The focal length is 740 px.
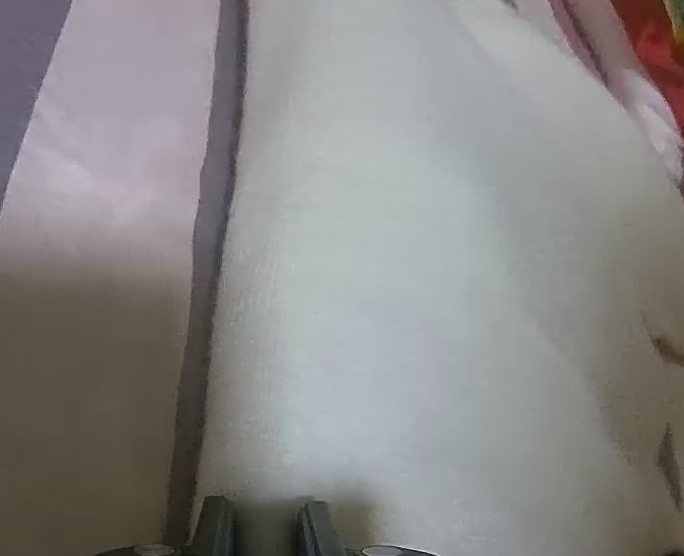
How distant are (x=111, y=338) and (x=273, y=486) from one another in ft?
0.178

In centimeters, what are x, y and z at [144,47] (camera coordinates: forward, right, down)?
(22.8, -6.3, -7.6)

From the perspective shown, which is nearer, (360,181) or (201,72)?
(360,181)

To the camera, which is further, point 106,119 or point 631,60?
point 631,60

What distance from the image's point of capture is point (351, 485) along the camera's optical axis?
0.162 meters

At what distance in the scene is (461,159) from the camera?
0.235 m

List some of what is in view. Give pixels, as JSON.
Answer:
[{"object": "white fleecy garment", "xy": [428, 273]}]

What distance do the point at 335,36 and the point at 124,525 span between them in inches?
6.55

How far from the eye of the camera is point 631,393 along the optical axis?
247 mm

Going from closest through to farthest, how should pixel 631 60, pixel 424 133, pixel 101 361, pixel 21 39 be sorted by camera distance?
pixel 101 361 < pixel 21 39 < pixel 424 133 < pixel 631 60

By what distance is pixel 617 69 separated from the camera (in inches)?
23.09

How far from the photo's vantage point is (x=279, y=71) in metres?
0.231

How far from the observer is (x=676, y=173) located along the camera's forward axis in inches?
23.43

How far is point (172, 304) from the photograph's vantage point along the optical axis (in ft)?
0.619

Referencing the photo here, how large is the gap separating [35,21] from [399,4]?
0.127m

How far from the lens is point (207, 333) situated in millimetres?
192

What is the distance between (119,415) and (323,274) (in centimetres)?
6.2

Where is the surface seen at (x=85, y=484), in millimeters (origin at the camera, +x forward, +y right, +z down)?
(147, -55, 44)
